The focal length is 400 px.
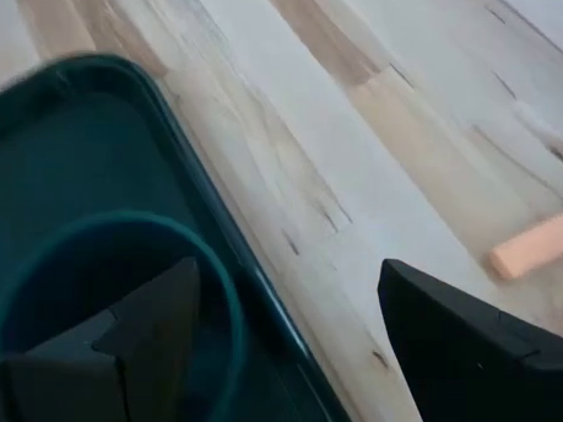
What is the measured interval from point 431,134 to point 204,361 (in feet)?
0.633

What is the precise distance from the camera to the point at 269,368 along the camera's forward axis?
214 mm

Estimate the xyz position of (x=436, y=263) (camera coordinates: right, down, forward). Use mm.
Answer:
(87, 30, 230)

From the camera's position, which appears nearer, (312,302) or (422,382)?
(422,382)

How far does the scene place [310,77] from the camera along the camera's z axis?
0.278 meters

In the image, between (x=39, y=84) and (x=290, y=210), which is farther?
(x=39, y=84)

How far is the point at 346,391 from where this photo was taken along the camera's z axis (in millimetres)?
211

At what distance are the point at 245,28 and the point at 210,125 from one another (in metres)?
0.086

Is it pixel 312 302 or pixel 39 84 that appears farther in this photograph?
pixel 39 84

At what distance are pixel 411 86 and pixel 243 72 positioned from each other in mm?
116

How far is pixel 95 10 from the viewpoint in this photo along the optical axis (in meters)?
0.321

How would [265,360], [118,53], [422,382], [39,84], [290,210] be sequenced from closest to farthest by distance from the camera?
[422,382] < [265,360] < [290,210] < [39,84] < [118,53]

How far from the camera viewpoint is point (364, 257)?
23.4 cm

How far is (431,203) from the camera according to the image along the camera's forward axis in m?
0.241

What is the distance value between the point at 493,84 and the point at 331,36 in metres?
0.113

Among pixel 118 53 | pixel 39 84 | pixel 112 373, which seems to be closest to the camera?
pixel 112 373

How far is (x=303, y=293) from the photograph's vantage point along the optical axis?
0.230 m

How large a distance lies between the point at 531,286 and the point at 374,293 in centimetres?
8.3

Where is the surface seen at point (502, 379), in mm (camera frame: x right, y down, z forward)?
(34, 26, 63)

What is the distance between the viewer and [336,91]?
27.3 centimetres

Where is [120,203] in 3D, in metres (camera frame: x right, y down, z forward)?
(-0.106, -0.005, 0.254)

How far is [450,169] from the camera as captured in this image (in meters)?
0.247

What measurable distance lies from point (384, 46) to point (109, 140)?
0.203 metres
